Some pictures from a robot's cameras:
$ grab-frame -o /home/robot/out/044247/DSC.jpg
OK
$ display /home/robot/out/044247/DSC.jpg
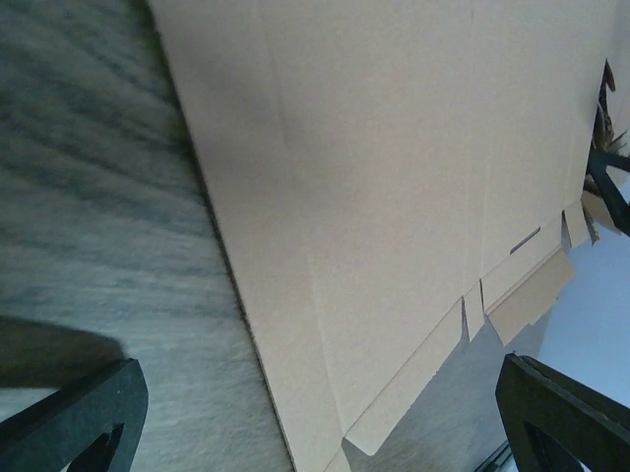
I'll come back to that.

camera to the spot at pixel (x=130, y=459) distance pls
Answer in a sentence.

From the lens, the spot at pixel (x=130, y=459) is about 8.8 centimetres away.

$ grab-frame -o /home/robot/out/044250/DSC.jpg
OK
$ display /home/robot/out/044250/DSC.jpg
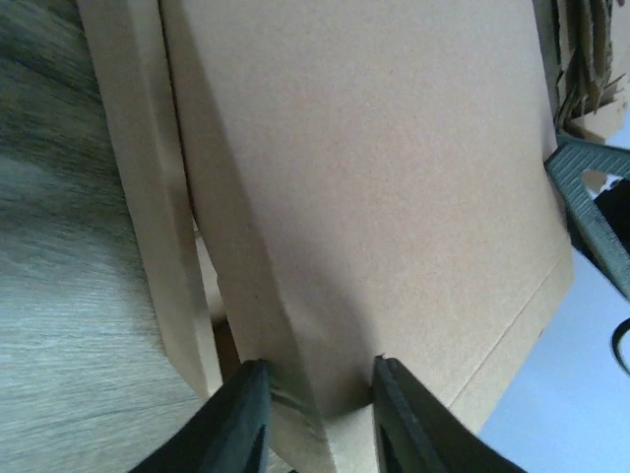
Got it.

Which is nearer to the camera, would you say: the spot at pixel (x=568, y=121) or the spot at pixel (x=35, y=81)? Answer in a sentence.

Of the spot at pixel (x=568, y=121) and the spot at pixel (x=35, y=81), the one in front from the camera's view is the spot at pixel (x=35, y=81).

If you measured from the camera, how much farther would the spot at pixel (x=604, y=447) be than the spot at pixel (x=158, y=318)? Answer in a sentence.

Along the optical axis, the spot at pixel (x=604, y=447) is offset behind the spot at pixel (x=158, y=318) by 45.8 centimetres.

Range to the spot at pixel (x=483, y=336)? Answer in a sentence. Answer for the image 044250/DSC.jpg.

The camera's distance to the spot at pixel (x=483, y=336) comes out to 13.1 centimetres.

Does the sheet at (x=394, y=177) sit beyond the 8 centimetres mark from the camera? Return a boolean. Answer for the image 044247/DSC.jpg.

true

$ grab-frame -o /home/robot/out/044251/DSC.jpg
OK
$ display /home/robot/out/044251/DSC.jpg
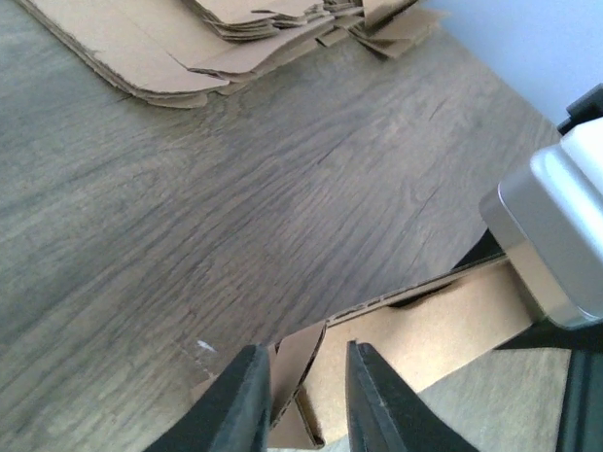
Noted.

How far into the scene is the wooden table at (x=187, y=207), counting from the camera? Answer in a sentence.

Along the camera's viewing axis, the wooden table at (x=187, y=207) is 27.7 centimetres out.

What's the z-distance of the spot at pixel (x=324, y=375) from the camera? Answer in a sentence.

Measured from the camera, the spot at pixel (x=324, y=375) is 10.7 centimetres away.

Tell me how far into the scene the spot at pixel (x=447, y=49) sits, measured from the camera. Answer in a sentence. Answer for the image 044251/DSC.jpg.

The spot at pixel (x=447, y=49) appears at a camera distance of 57.8 centimetres.

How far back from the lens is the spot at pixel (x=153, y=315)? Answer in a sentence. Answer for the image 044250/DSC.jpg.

Measured from the camera, the spot at pixel (x=153, y=315) is 13.4 centimetres away.

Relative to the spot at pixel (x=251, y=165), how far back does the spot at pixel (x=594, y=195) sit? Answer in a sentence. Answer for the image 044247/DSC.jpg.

Compared with the spot at pixel (x=251, y=165), the spot at pixel (x=594, y=195) is farther from the lens by 37.0 centimetres.

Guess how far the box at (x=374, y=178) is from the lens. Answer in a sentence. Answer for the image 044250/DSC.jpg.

The camera's distance to the box at (x=374, y=178) comes out to 9.8 centimetres.

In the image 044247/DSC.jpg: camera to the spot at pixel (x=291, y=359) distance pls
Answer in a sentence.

The spot at pixel (x=291, y=359) is at a depth of 14.5 centimetres.

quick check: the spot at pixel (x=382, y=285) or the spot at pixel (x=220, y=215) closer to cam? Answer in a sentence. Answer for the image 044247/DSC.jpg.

Between the spot at pixel (x=220, y=215) and the spot at pixel (x=382, y=285), the nearer to the camera turns out to be the spot at pixel (x=220, y=215).

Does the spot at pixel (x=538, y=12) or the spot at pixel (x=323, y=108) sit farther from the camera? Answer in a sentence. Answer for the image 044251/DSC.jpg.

Checking the spot at pixel (x=538, y=12) against the spot at pixel (x=323, y=108), the farther from the camera turns out to be the spot at pixel (x=538, y=12).

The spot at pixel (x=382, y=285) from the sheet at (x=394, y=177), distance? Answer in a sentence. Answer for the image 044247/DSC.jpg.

A string stretched from the spot at pixel (x=382, y=285) to the sheet at (x=394, y=177) would measure 5.2 centimetres.

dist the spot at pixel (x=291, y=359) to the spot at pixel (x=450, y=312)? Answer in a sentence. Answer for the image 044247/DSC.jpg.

The spot at pixel (x=450, y=312) lies at a distance from the spot at pixel (x=291, y=359) of about 15.9 centimetres.

